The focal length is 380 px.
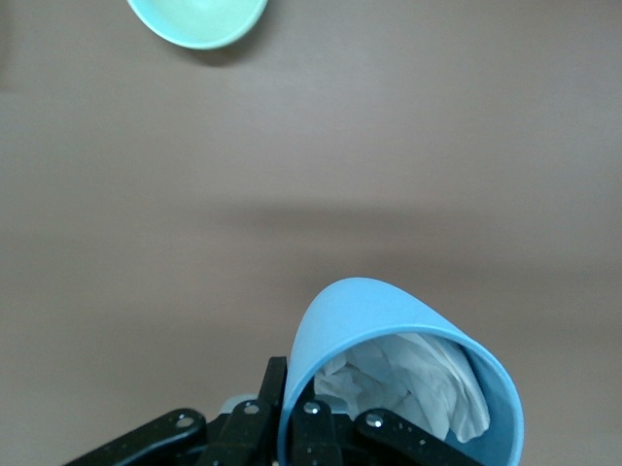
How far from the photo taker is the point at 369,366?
0.15m

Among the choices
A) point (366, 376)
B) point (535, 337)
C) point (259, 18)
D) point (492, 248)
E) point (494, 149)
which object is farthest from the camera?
point (535, 337)

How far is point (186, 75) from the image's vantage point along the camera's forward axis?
404mm

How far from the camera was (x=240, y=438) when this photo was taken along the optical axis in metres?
0.10

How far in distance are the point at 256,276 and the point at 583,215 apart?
1.337ft

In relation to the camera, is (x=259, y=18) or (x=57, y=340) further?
(x=57, y=340)

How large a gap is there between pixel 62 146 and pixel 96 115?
0.05 metres

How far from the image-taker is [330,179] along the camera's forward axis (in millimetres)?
437

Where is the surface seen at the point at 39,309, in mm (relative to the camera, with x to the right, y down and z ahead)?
(-347, 91, 471)

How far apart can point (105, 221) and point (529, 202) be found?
0.51 metres

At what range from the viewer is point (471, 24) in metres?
0.40

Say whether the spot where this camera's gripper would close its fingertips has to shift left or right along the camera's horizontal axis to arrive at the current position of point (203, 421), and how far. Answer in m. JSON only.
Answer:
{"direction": "left", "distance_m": 0.023}

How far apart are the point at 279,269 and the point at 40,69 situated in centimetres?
33.9

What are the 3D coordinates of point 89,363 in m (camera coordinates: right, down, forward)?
(-0.295, 0.167, 0.492)

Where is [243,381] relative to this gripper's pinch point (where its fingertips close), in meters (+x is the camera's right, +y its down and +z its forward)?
(-0.084, 0.131, 0.340)

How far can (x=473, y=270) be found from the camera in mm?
471

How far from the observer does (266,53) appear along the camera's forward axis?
0.40m

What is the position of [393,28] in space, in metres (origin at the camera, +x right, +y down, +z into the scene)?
(0.084, -0.222, 0.397)

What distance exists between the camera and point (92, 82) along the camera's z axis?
0.40m

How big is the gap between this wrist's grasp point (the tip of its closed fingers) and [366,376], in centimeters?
3.4

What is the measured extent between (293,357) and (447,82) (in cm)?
37.7

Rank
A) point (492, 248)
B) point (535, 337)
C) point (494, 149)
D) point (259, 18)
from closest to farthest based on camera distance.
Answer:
point (259, 18), point (494, 149), point (492, 248), point (535, 337)

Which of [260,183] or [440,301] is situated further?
[440,301]

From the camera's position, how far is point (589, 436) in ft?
1.78

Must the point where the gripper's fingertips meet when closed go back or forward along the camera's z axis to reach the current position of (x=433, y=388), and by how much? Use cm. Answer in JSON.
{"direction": "back", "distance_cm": 2.1}

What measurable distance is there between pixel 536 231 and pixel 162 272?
1.517ft
